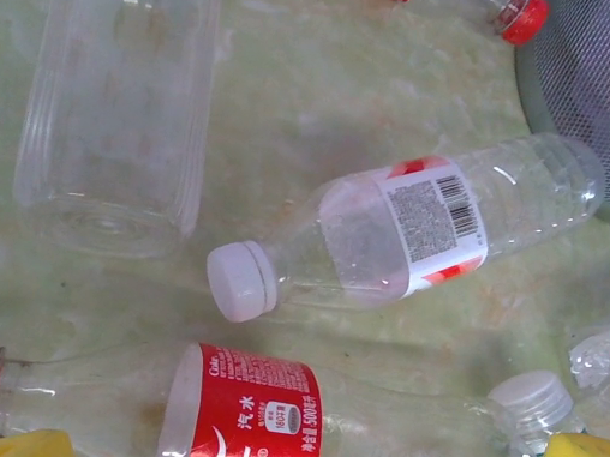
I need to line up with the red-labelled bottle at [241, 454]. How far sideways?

left: 21mm

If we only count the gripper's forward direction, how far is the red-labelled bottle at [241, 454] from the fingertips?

approx. 38mm

